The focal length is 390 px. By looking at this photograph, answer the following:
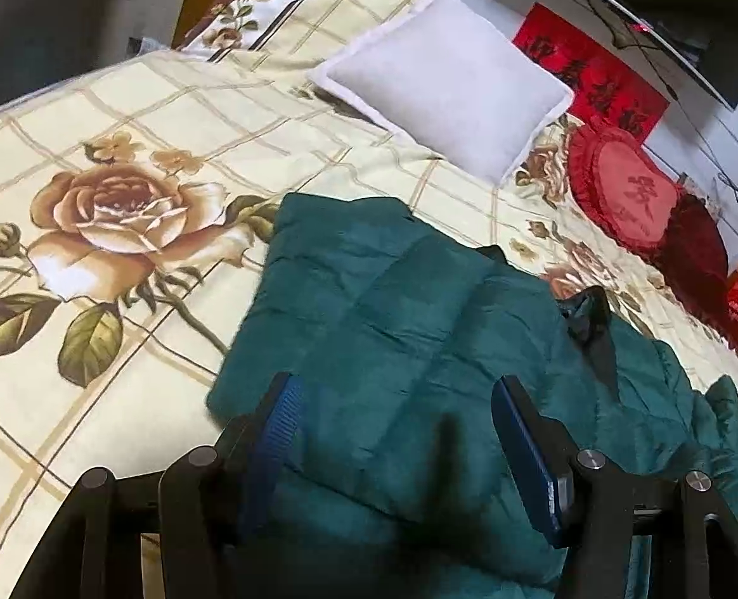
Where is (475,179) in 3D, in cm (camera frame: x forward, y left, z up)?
(59.6, -17.1, 19.4)

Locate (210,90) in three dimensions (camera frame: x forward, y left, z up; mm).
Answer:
(417, 206, 263)

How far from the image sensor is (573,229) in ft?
2.389

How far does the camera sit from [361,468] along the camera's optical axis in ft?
0.496

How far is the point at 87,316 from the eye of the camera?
184mm

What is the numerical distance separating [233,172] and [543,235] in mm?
436

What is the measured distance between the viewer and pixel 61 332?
0.170 metres

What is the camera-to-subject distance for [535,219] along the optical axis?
1.817ft

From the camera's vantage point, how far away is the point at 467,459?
0.153m

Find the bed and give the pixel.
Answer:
(19, 445)

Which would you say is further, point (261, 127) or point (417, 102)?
point (417, 102)

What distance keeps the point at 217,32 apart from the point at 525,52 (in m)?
0.755

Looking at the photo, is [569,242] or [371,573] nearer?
[371,573]

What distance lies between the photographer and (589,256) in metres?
0.578

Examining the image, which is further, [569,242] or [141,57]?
[569,242]

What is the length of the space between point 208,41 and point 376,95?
1.185 ft

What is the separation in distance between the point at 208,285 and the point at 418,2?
2.398 feet

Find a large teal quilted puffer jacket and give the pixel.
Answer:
[399,332]

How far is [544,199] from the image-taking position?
0.814m
